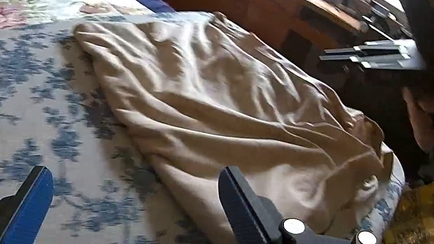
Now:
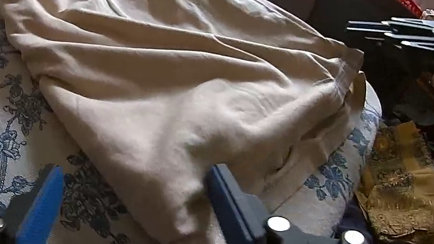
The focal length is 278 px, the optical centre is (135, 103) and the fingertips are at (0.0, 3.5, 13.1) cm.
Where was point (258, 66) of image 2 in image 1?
[314, 152]
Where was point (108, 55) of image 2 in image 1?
[208, 142]
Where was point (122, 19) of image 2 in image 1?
[212, 107]
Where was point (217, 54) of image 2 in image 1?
[285, 142]
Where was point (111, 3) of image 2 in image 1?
[196, 85]
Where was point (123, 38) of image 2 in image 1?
[214, 124]
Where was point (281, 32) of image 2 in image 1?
[329, 116]
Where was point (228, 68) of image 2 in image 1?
[293, 155]
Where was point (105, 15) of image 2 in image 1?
[197, 100]
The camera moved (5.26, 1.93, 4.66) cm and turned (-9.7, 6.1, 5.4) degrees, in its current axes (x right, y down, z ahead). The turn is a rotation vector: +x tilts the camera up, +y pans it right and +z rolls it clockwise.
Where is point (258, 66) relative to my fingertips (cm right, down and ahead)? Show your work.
Match in image 1: (314, 152)
Lens distortion: too large to triangulate
Estimated depth ~ 17.8 cm
Right of the camera ~ 8.5 cm
Down from the camera ~ -2.5 cm
From the fingertips = (right, down, depth) - fingertips = (8.5, -2.5, 17.8) - (0.0, 3.5, 13.1) = (8.5, -6.0, 4.7) cm
Between the fingers? no
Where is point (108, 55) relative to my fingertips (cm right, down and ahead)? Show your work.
Match in image 1: (208, 142)
Lens distortion: small
With the camera's turn undone = (208, 142) rotated by (9.7, -6.1, -5.4) degrees = (178, 89)
Parallax in x = 178 - 108 = 70 px
Pixels from centre = 178 - 135 = 43 px
Depth = (focal length * move right - pixels from centre * move ahead) / parallax = (278 * 5.26 - 43 * 4.66) / 70 = (1462.28 - 200.38) / 70 = 1261.9 / 70 = 18.0 cm
Right of the camera = (x - centre x) * depth / focal length = (108 - 135) * 18.0 / 278 = -1.7 cm
Down from the camera = (y - centre y) * depth / focal length = (55 - 103) * 18.0 / 278 = -3.1 cm
From the fingertips = (right, down, depth) - fingertips = (-1.7, -3.1, 18.0) - (0.0, 3.5, 13.1) = (-1.7, -6.6, 4.9) cm
Between the fingers? no
